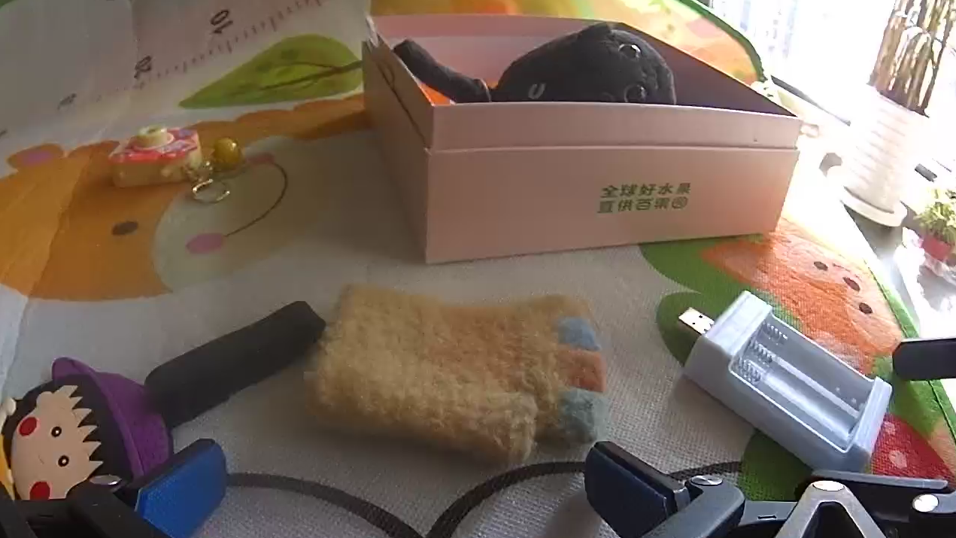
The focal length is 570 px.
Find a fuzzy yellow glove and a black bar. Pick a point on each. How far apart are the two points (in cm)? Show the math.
Fuzzy yellow glove: at (455, 386), depth ~ 15.9 cm
Black bar: at (237, 360), depth ~ 17.6 cm
Gap across the image ~ 6.8 cm
Depth gap = 17.6 - 15.9 = 1.7 cm
Total distance = sqrt(gap across the image**2 + depth gap**2) = sqrt(6.8**2 + 1.7**2) = 7.0 cm
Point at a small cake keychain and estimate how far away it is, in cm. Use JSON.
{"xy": [162, 156], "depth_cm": 28.9}
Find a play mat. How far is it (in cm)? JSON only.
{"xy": [327, 235], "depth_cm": 25.3}
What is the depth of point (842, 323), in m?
0.20
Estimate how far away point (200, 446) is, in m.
0.13
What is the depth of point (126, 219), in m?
0.27
